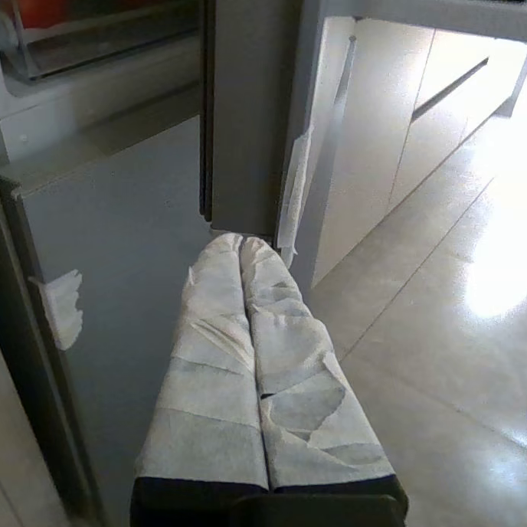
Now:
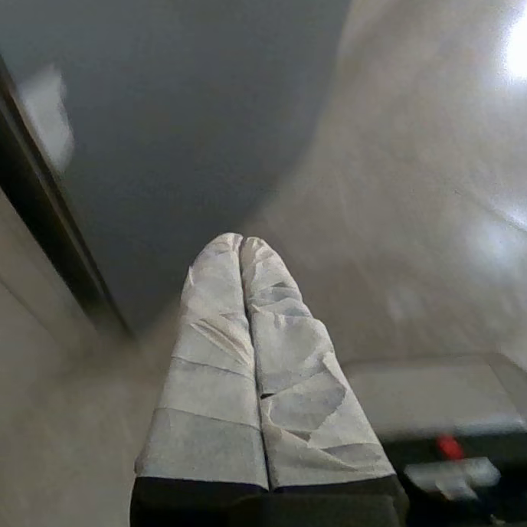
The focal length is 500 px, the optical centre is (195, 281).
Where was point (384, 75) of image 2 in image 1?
[359, 300]
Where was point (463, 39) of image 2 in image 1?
[423, 273]
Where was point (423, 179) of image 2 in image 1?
[406, 391]
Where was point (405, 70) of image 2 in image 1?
[376, 296]
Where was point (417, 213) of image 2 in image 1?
[405, 423]
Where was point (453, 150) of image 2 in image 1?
[430, 365]
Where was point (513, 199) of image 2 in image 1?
[496, 412]
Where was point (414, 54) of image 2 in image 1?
[383, 283]
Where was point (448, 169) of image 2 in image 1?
[428, 382]
